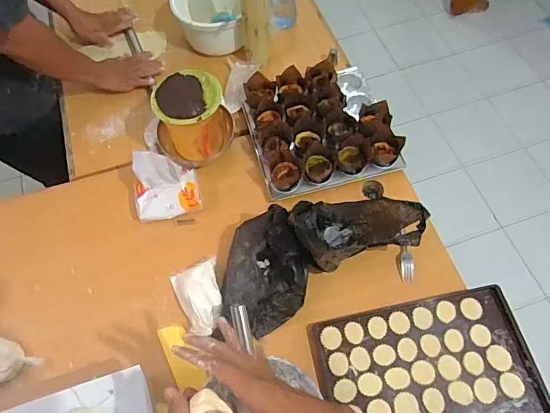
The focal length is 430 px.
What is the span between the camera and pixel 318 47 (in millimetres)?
1156

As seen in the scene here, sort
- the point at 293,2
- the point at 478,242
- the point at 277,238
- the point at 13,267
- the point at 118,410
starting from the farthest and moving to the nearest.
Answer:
1. the point at 478,242
2. the point at 293,2
3. the point at 13,267
4. the point at 277,238
5. the point at 118,410

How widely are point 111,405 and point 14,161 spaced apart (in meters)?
0.73

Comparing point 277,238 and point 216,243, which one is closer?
point 277,238

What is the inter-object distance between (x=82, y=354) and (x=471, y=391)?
70.8 centimetres

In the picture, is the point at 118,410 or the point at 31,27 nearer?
the point at 118,410

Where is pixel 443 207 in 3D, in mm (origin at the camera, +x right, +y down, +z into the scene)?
(763, 3, 1941)

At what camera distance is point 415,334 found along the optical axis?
31.69 inches

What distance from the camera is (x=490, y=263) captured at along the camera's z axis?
1.82m

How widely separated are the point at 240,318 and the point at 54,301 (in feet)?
1.30

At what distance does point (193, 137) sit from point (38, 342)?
501 millimetres

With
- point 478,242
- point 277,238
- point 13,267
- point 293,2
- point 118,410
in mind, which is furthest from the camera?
point 478,242

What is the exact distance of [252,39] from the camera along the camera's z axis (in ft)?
3.42

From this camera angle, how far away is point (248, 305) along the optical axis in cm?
79.3

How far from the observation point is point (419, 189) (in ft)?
6.62

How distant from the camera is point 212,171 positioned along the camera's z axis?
96.4cm

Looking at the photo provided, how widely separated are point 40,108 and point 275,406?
90.0 centimetres

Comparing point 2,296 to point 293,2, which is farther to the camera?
point 293,2

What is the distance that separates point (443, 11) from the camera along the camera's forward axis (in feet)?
7.01

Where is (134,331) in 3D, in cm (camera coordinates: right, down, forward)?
(-26.8, 23.8, 82.3)

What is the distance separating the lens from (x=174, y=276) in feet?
2.83

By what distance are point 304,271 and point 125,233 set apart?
38.6 cm

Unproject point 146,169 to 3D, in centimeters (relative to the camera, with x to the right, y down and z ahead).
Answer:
(-25.6, -7.4, 86.2)
